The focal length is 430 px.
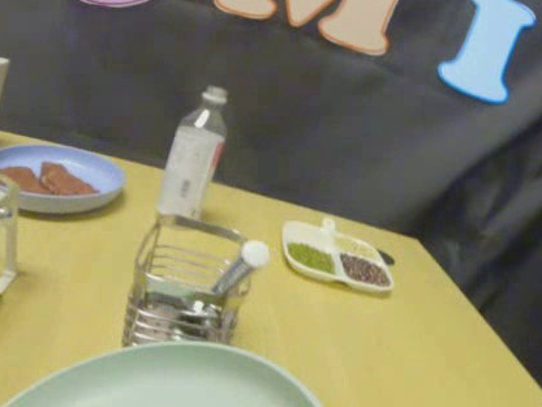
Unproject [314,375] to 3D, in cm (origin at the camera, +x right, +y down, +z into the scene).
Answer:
(3.6, 17.9, 36.0)

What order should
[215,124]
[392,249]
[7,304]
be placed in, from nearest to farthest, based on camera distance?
[7,304] → [215,124] → [392,249]

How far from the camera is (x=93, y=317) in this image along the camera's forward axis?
355 mm

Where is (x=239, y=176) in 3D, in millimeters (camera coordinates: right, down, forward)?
(-66, -64, 877)

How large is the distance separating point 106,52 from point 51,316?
650mm

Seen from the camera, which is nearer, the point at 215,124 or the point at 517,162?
the point at 215,124

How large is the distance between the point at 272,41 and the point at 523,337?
0.979m

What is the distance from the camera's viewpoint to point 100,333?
33.8cm

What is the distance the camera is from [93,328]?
1.119 feet

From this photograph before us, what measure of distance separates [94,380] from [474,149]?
2.877 feet

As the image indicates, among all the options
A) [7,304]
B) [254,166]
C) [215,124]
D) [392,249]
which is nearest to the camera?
[7,304]

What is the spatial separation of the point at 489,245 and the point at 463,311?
0.442m

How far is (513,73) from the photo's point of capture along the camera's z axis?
817 mm

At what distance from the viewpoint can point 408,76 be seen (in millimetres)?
818

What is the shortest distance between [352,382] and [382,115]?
646 millimetres

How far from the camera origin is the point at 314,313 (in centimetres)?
46.1

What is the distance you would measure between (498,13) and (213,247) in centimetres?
82.2

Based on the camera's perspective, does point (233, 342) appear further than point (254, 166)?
No

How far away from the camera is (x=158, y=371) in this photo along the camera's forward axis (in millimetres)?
208

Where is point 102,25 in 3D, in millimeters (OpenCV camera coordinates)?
(-355, -423, 752)

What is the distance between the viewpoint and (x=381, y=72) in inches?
32.04

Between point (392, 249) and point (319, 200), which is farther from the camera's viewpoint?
point (319, 200)

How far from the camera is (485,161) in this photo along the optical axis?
87.3cm
